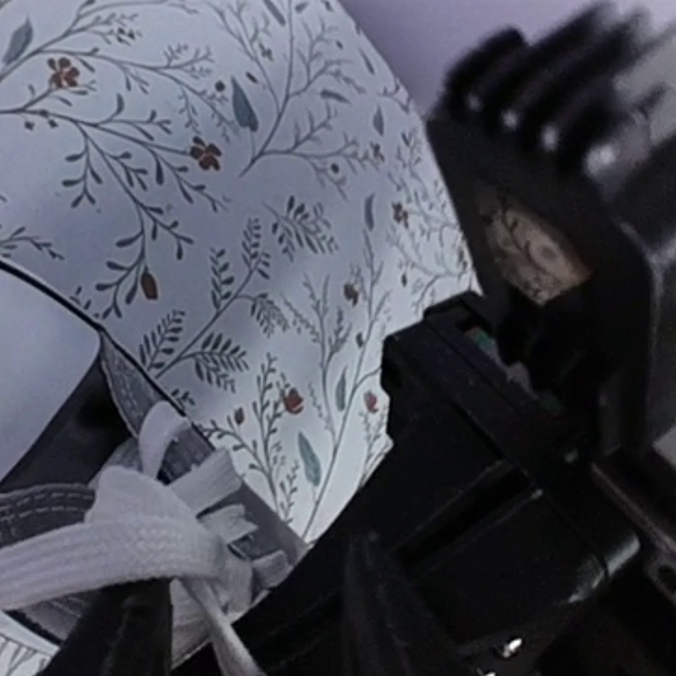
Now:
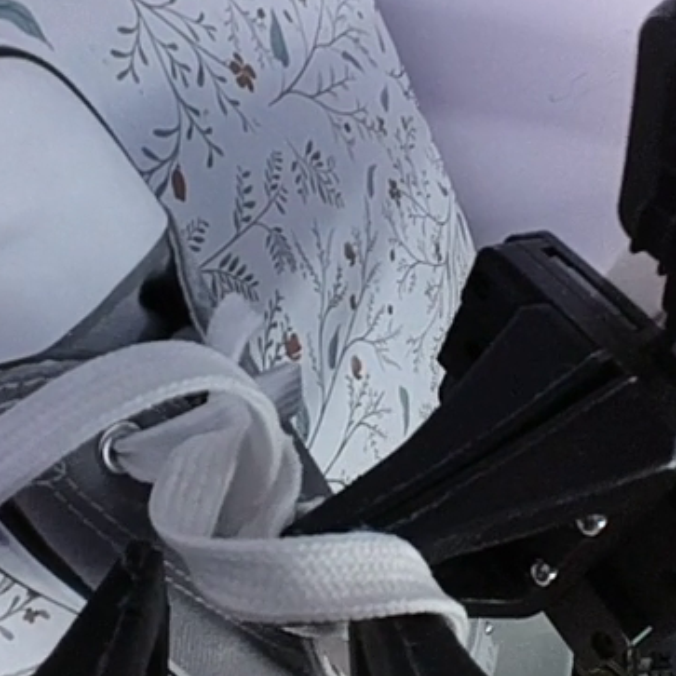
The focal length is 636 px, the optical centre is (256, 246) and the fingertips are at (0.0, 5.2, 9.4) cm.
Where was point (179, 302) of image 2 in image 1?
[118, 417]
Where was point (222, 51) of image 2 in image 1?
[180, 140]
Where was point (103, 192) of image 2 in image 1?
[26, 352]
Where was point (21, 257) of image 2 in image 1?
out of view
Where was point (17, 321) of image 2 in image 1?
out of view
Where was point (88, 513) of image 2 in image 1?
[62, 601]
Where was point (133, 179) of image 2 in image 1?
[61, 326]
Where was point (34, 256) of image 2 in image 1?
out of view
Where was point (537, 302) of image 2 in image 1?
[437, 403]
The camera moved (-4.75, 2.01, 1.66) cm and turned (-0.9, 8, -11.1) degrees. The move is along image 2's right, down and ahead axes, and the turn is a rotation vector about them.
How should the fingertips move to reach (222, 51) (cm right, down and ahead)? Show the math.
Match in image 1: (180, 140)
Lens distortion: small
Without the rotation = (180, 140) rotated by (0.9, -8, 11.1) degrees = (112, 105)
Parallax in x = 112 - 222 = -110 px
Pixels from centre = 112 - 256 = -144 px
Depth = (focal length * move right - pixels from centre * move ahead) / parallax = (636 * (-4.75) - (-144) * 1.66) / (-110) = (-3021 - (-239.04)) / (-110) = -2781.96 / (-110) = 25.3 cm
Right of the camera ≈ -1.4 cm
Down from the camera ≈ -8.0 cm
From the fingertips = (right, down, depth) - fingertips = (-1.4, -8.0, 25.3) - (0.0, 5.2, 9.4) = (-1.4, -13.2, 15.9) cm
Between the fingers? no
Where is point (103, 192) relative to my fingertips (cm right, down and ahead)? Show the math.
Match in image 1: (26, 352)
Lens distortion: significant, but it mostly cancels in the depth
Without the rotation = (26, 352) rotated by (0.9, -8, 11.1) degrees = (-96, 290)
Parallax in x = -96 - 103 = -199 px
Pixels from centre = -96 - 256 = -352 px
Depth = (focal length * move right - pixels from centre * move ahead) / parallax = (636 * (-4.75) - (-352) * 1.66) / (-199) = (-3021 - (-584.32)) / (-199) = -2436.68 / (-199) = 12.2 cm
Right of the camera = (x - centre x) * depth / focal length = (103 - 256) * 12.2 / 636 = -2.9 cm
Down from the camera = (y - centre y) * depth / focal length = (192 - 246) * 12.2 / 636 = -1.0 cm
From the fingertips = (right, down, depth) - fingertips = (-2.9, -1.0, 12.2) - (0.0, 5.2, 9.4) = (-2.9, -6.2, 2.8) cm
Between the fingers? no
